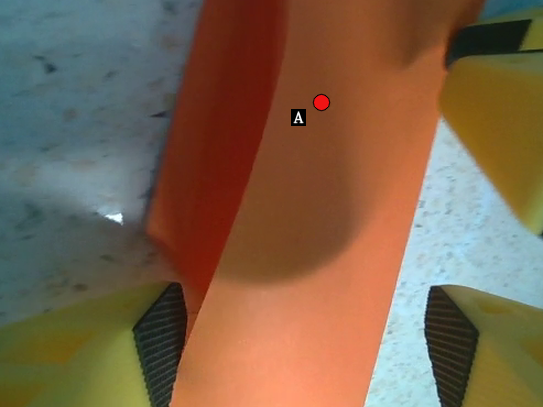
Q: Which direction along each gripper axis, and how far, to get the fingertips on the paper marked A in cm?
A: right by 0.4cm / up by 3.2cm / forward by 3.6cm
